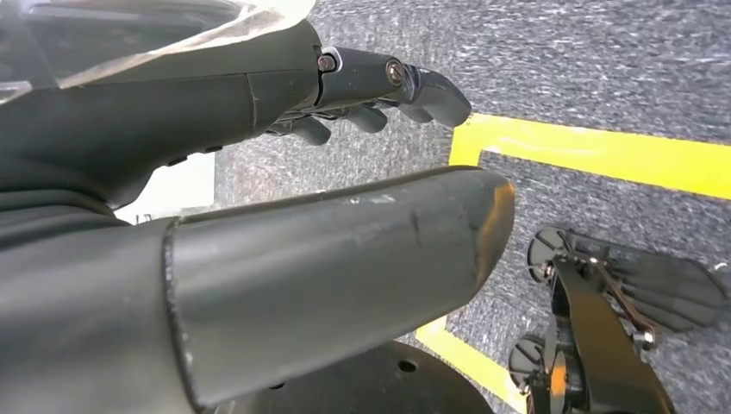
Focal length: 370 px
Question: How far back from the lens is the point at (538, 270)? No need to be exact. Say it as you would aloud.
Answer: sixty-one centimetres

